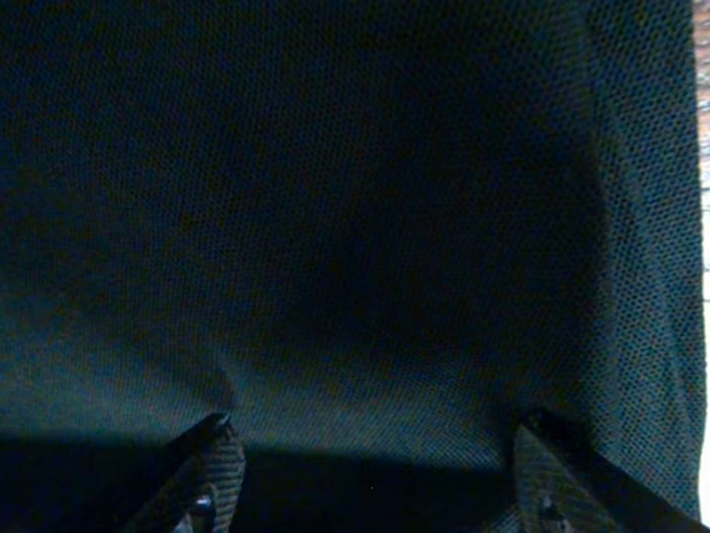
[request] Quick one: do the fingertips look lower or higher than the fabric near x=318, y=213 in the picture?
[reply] Lower.
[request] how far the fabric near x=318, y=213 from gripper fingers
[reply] 1.8 in.
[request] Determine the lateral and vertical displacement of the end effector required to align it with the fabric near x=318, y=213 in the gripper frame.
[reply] 0.4 in to the left; 1.7 in up.
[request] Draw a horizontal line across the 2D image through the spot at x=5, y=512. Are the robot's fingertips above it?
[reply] Yes.
